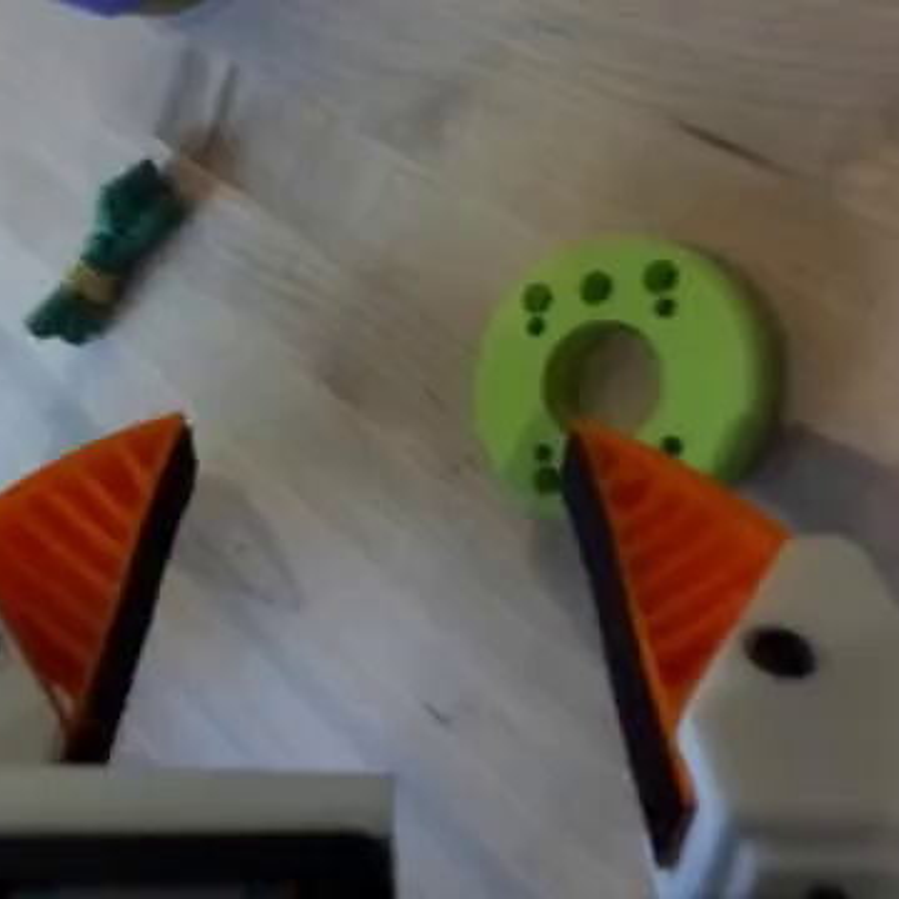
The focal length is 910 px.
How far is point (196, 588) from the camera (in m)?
0.42
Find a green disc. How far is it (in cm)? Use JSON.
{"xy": [625, 370], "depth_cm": 29.0}
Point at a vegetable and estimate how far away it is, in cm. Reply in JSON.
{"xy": [113, 250], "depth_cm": 42.7}
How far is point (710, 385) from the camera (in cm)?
25.7
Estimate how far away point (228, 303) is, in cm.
41.0
